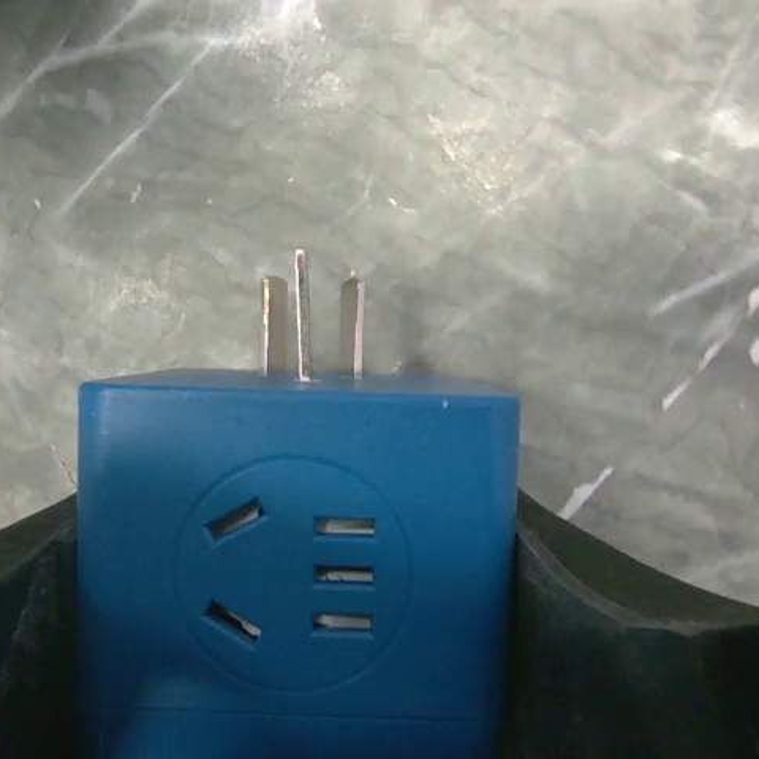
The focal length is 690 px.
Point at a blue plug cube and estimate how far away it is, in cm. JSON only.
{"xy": [299, 505], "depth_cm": 8.7}
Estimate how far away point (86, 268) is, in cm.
17.4
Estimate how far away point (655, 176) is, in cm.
13.2
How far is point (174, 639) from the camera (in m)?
0.09
